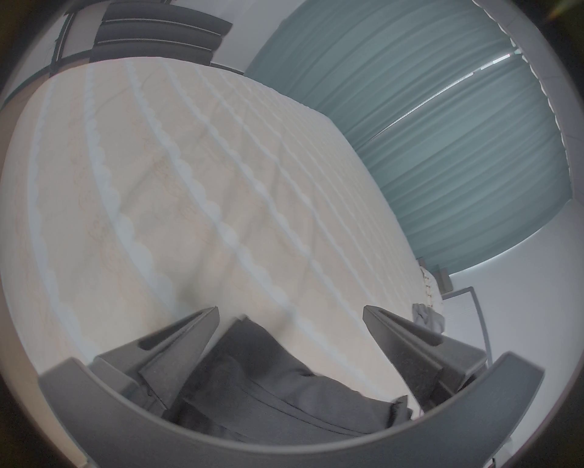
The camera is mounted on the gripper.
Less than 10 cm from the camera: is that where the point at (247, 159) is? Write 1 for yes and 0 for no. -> 0
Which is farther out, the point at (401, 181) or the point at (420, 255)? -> the point at (420, 255)
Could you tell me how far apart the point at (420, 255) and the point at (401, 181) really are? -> 86.9 cm
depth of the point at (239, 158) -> 20.4 cm
